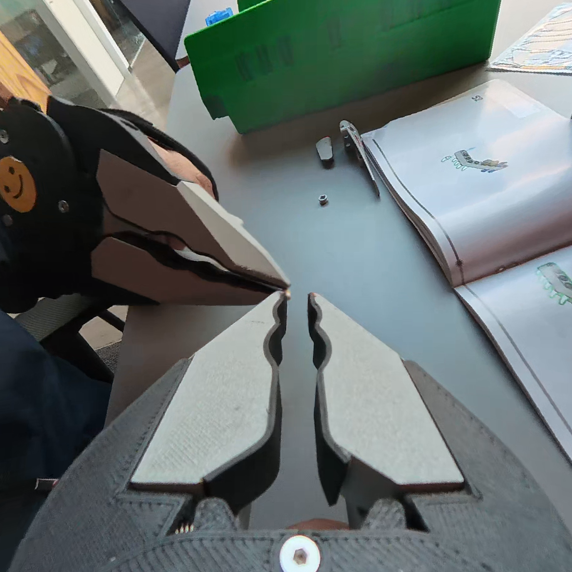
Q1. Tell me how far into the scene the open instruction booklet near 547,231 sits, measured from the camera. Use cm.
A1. 18.1 centimeters.

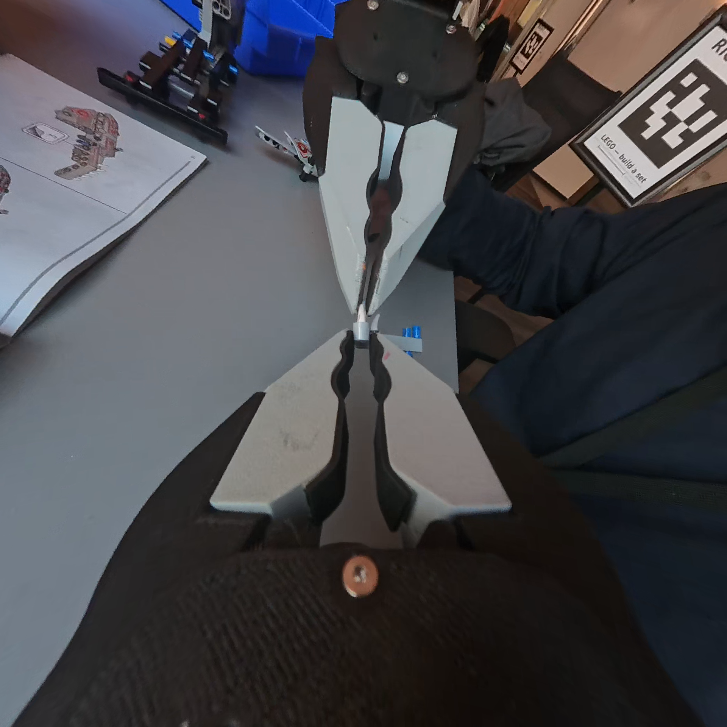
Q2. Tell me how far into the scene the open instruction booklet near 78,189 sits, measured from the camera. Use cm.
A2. 17.7 centimeters.

